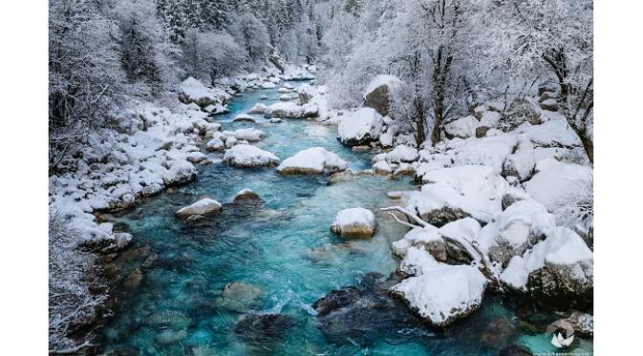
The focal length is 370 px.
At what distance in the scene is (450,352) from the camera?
5.31m

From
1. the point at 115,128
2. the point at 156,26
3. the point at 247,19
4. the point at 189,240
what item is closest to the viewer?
the point at 189,240

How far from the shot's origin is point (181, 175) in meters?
12.0

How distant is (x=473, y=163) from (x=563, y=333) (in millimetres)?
6416

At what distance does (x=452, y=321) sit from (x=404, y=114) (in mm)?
10393

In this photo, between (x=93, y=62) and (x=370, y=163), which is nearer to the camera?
(x=93, y=62)

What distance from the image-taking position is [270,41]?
2248 inches

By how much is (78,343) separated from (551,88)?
556 inches

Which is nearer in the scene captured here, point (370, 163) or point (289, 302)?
point (289, 302)

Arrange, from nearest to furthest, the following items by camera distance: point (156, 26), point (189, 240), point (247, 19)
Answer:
point (189, 240) < point (156, 26) < point (247, 19)

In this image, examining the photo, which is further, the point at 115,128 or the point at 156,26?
the point at 156,26

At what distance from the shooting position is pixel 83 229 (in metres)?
7.92

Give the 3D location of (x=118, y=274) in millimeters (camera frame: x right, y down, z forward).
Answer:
(-3887, 1852, 7117)

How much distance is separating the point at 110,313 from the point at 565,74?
10.3m

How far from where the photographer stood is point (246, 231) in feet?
29.7

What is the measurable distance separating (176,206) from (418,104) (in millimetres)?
8957

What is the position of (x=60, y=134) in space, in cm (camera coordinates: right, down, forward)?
(-635, -107, 903)

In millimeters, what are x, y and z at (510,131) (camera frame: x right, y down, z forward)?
(6622, -1639, 12984)

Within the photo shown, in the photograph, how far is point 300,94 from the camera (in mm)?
26406

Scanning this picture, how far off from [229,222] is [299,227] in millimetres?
1811

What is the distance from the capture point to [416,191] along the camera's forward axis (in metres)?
10.2

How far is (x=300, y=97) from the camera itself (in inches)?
1041

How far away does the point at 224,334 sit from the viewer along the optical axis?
226 inches
